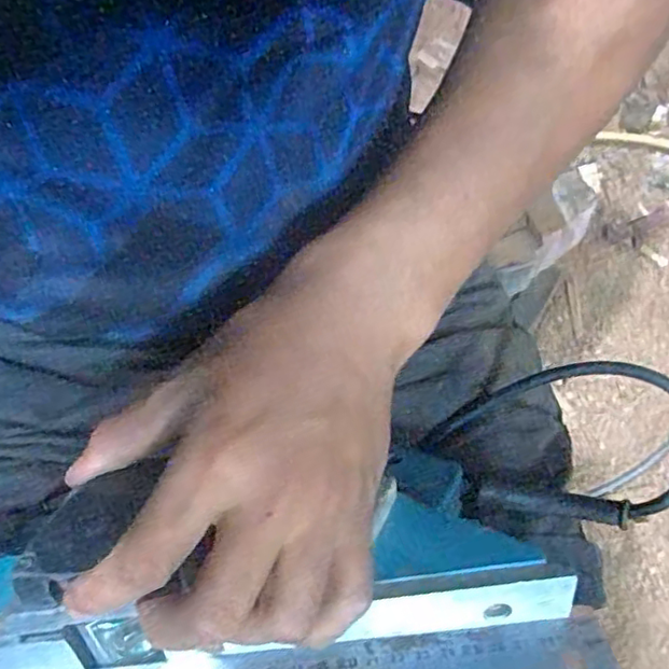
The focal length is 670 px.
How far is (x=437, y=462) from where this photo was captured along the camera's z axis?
33.7 centimetres

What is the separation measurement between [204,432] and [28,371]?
0.17 meters

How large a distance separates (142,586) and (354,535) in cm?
7.3

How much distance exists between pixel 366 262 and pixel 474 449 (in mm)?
137

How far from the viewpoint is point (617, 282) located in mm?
640

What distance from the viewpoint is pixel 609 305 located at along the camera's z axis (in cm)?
63.0

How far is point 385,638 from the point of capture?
0.26 metres

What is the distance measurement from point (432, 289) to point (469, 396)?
10.9 centimetres

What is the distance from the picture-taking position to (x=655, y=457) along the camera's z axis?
568 millimetres

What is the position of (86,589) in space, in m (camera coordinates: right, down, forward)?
(-0.083, 0.086, 0.216)

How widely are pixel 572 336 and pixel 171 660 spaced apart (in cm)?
47.5

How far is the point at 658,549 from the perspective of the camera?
52.2 cm

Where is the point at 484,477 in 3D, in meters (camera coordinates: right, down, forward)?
(0.077, 0.075, 0.337)

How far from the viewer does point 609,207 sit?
68.4cm

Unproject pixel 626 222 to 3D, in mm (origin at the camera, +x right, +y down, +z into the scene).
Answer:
(287, -105, 673)

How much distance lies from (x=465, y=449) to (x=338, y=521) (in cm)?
13.7

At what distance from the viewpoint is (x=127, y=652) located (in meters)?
0.25

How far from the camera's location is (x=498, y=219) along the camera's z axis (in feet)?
0.91
